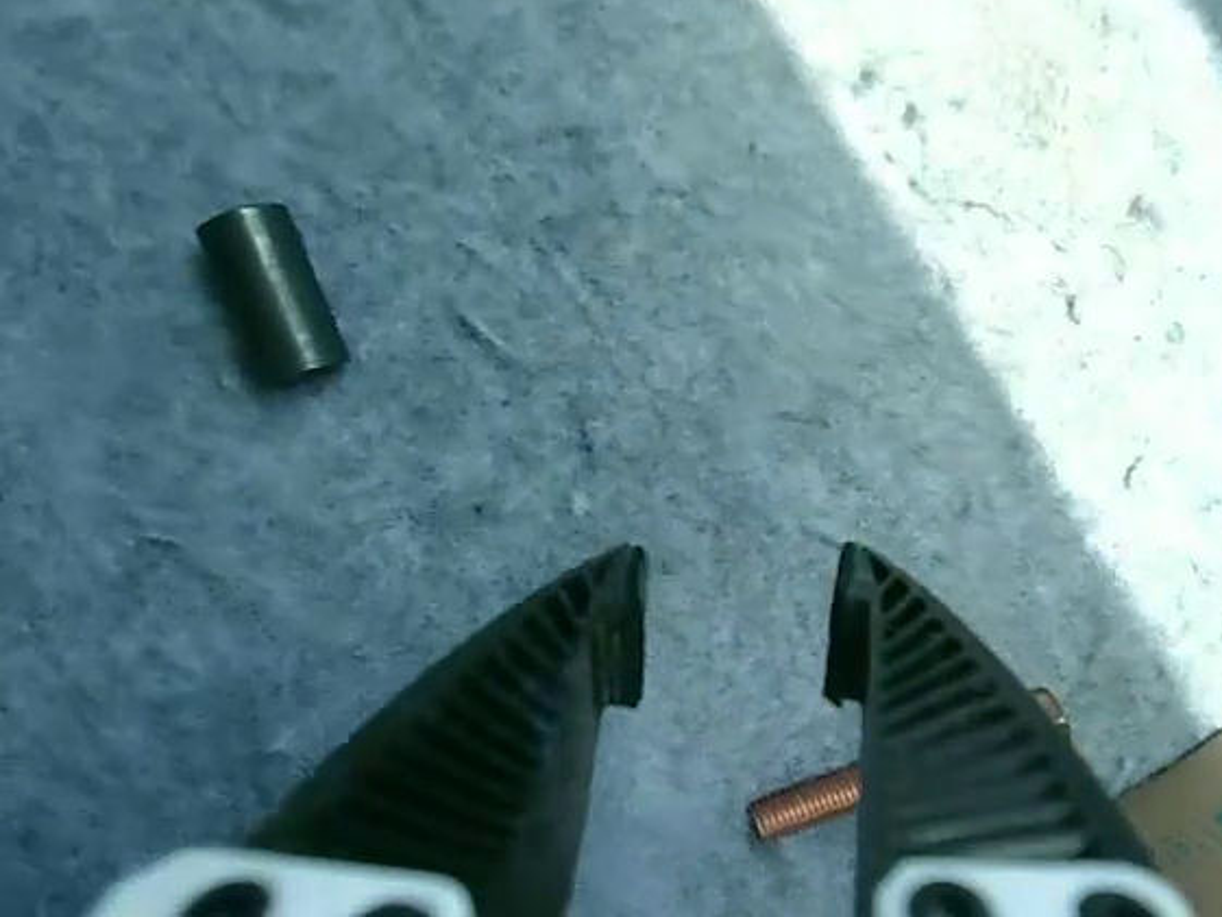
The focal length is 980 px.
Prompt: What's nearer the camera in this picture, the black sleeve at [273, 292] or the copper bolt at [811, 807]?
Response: black sleeve

